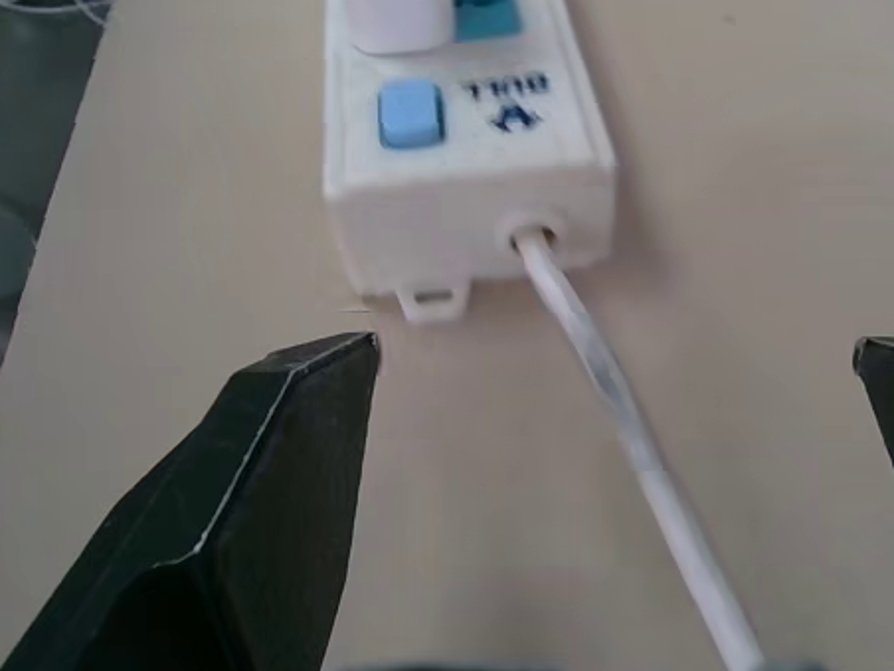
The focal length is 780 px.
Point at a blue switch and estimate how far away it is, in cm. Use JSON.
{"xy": [406, 115], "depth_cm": 16.4}
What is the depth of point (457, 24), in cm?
19.2
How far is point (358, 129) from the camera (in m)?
0.17
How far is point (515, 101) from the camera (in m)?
0.17
